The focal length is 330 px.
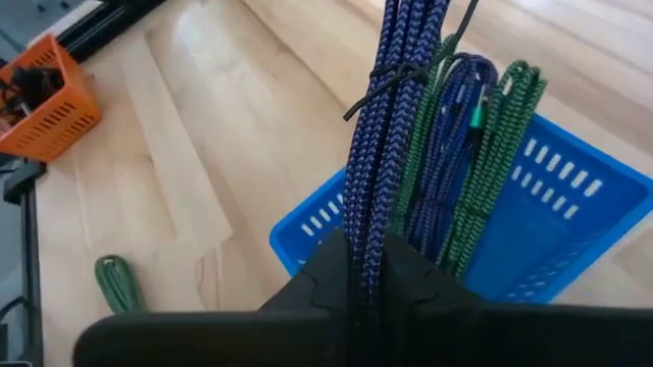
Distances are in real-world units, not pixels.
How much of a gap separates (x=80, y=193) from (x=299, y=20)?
0.302 meters

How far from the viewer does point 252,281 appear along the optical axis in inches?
9.60

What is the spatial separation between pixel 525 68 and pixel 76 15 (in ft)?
2.093

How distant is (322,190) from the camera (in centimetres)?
19.3

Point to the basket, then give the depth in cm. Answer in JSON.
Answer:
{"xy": [540, 213], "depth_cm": 19.9}

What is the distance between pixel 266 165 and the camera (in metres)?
0.287

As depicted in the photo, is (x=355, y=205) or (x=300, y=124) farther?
(x=300, y=124)

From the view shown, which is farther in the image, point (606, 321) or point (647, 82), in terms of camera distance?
point (647, 82)

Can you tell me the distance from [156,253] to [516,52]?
1.110ft

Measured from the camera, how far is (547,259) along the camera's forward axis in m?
0.186

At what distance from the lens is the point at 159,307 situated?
0.852 feet

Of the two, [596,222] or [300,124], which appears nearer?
[596,222]

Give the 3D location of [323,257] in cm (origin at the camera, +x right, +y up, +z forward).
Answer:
(0.0, -1.7, 8.1)

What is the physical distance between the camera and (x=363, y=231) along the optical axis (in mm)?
89

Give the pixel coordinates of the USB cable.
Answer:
[388,121]

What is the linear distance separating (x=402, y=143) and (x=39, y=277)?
0.391m

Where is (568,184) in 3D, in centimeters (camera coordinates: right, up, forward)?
(12.9, 0.1, 17.3)

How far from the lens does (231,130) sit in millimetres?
320

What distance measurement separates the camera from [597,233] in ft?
0.496
